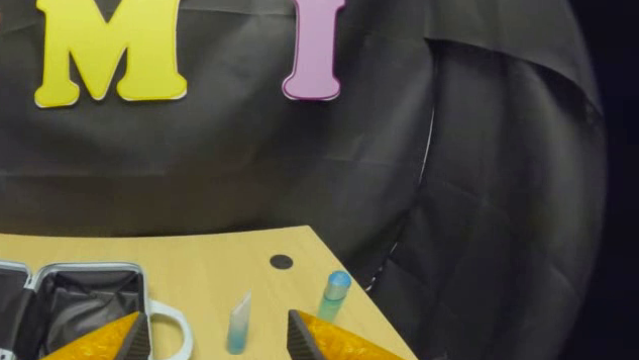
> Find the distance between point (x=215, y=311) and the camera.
18.1 inches
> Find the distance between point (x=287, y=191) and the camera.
29.0 inches
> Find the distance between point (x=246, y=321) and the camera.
14.5 inches
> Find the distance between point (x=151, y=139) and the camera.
20.5 inches
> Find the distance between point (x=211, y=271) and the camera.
22.0 inches
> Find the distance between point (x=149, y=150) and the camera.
20.8 inches
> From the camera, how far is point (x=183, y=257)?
22.6 inches
